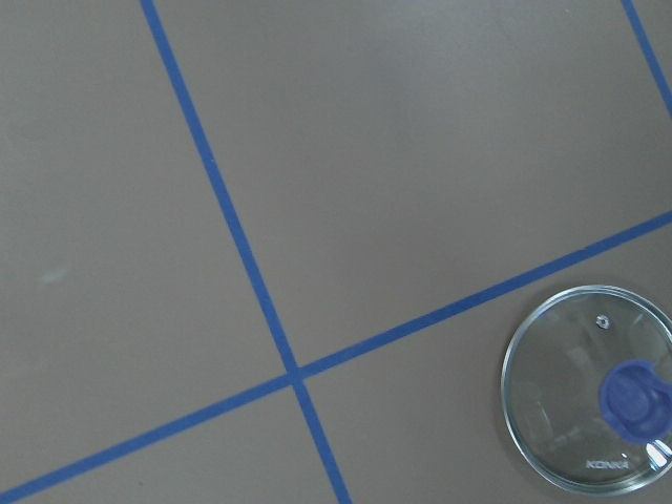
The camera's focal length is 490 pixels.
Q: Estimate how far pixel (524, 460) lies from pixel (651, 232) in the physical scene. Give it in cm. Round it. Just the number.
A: 23
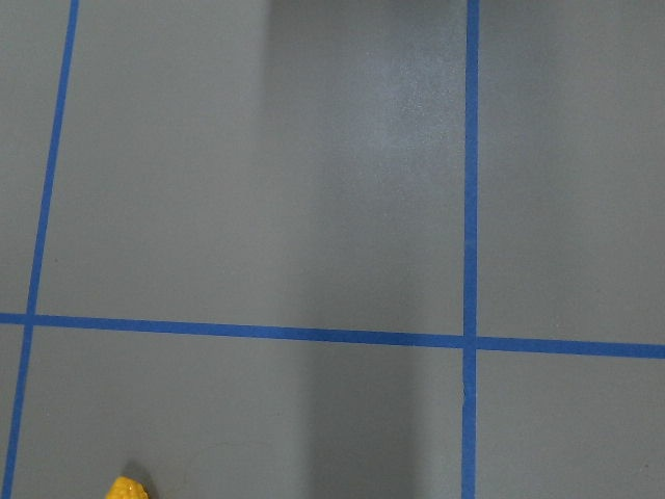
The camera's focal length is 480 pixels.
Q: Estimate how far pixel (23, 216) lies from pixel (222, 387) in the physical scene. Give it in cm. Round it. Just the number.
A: 27
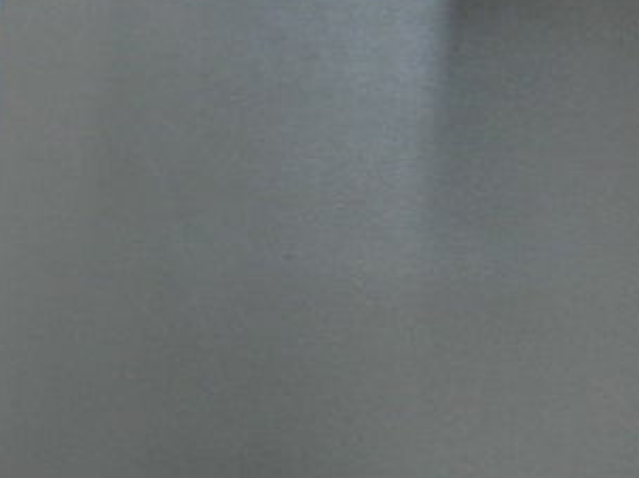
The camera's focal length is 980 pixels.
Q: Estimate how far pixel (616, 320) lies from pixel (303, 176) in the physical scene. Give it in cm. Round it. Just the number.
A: 15
